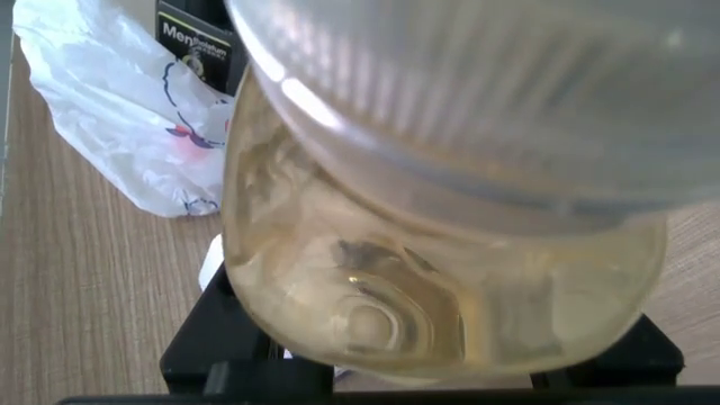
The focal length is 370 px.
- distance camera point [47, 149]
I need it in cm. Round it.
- I'd estimate 24 centimetres.
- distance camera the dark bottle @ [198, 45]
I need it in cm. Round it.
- I'd estimate 24 centimetres.
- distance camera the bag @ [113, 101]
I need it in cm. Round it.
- I'd estimate 22 centimetres.
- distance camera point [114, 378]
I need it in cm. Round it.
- I'd estimate 18 centimetres.
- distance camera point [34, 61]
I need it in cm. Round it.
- I'd estimate 23 centimetres.
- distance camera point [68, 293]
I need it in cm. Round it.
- I'd estimate 20 centimetres.
